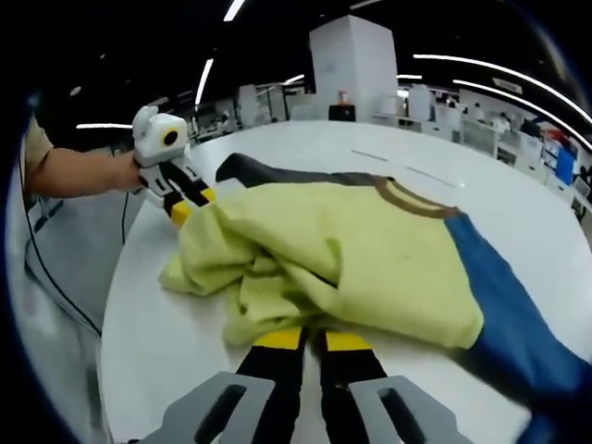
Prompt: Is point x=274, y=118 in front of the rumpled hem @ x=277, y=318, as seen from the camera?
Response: No

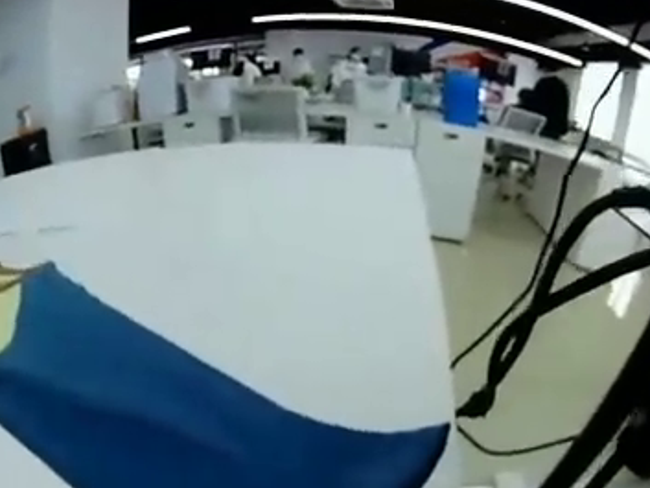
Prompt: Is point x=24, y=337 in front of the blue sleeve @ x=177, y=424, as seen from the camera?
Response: No

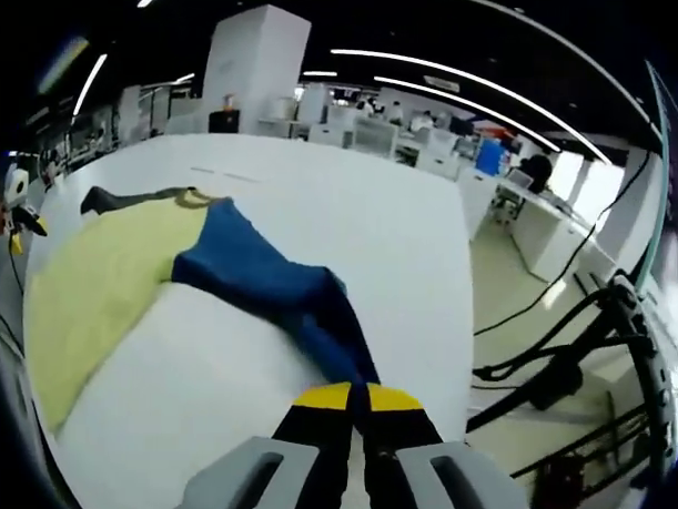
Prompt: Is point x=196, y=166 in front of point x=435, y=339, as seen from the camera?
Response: No

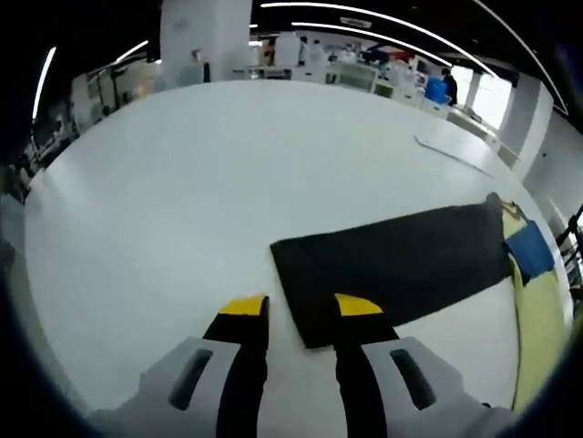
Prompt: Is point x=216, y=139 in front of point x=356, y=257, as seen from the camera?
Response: No

